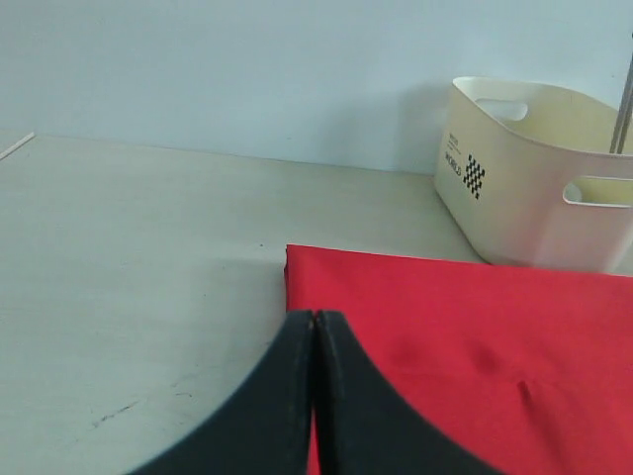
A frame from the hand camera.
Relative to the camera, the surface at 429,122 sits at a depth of 67.6 cm.
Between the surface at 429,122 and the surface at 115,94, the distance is 42.5 cm.
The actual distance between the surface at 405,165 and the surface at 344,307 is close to 38.1 cm.
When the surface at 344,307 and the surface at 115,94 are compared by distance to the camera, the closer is the surface at 344,307.
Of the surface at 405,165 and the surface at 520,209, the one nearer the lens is the surface at 520,209.
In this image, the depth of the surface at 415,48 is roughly 62.0 cm.
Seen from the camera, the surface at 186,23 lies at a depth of 60.2 cm.
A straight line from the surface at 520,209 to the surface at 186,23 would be 44.3 cm long.
